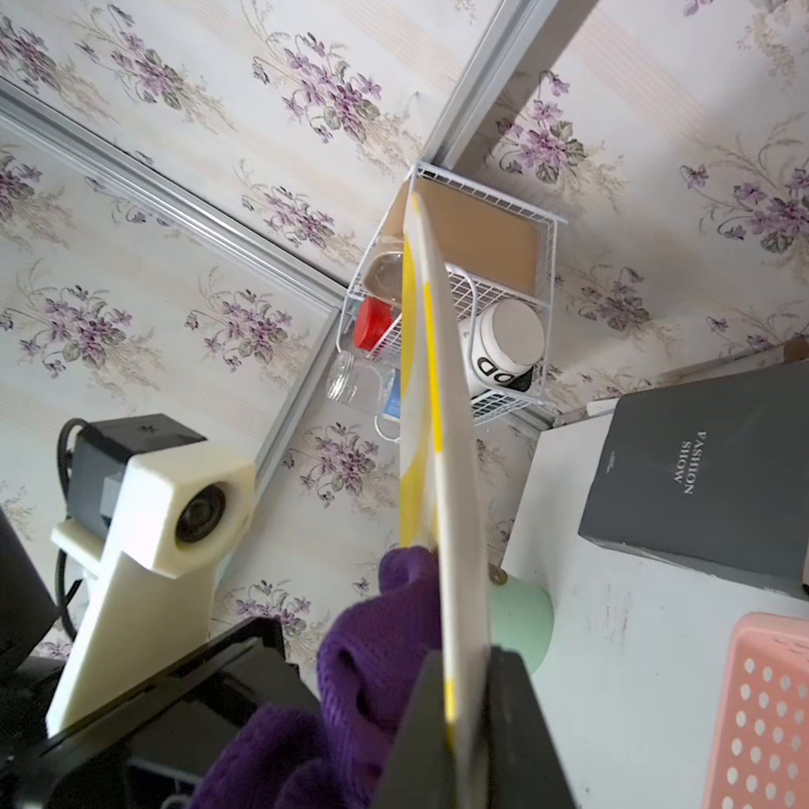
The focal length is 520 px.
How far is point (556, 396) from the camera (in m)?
0.868
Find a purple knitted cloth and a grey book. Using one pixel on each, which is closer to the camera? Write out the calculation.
Purple knitted cloth: at (290, 783), depth ≈ 12.1 cm
Grey book: at (717, 487), depth ≈ 46.3 cm
Comparison: 12.1 < 46.3
Closer to the camera: purple knitted cloth
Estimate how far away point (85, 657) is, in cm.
14.4
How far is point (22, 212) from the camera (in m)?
0.681
